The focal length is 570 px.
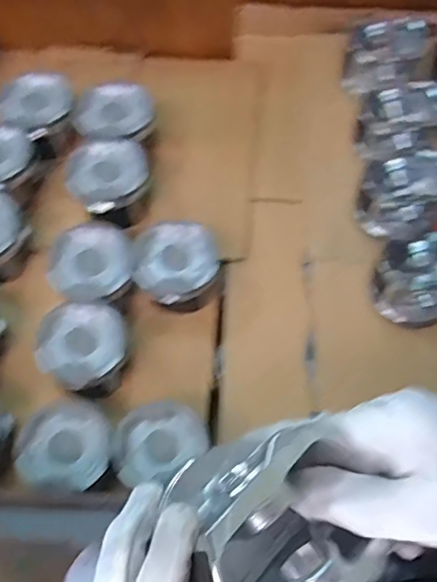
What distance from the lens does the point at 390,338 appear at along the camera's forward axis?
1.914 feet

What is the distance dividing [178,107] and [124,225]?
22.9 cm

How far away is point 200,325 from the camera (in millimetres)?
663

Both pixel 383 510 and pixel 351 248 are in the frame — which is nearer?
pixel 383 510

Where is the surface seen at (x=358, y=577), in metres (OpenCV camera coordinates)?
(0.057, 0.116, 0.211)

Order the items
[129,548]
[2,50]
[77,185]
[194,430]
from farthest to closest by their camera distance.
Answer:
[2,50] > [77,185] > [194,430] > [129,548]

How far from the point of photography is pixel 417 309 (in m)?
0.58

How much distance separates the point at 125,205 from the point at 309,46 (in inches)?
13.03

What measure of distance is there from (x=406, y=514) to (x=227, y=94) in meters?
0.75

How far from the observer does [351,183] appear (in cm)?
71.6

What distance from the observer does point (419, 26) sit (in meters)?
0.75

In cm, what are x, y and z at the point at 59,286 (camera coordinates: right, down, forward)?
(-17.2, 0.0, 64.1)

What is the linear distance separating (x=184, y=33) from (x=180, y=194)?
0.23m

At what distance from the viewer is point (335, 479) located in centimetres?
23.9

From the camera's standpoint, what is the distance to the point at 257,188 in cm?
76.2

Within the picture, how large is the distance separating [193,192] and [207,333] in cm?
21.8

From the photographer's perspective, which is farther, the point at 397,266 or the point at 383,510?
the point at 397,266

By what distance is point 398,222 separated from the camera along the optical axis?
0.62 metres

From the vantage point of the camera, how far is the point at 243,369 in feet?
2.09

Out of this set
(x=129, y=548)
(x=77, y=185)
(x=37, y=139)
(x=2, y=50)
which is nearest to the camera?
(x=129, y=548)

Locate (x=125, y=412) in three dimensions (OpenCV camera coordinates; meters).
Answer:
(-0.106, 0.139, 0.636)

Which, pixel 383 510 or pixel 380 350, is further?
pixel 380 350

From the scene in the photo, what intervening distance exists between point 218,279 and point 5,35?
1.582 feet
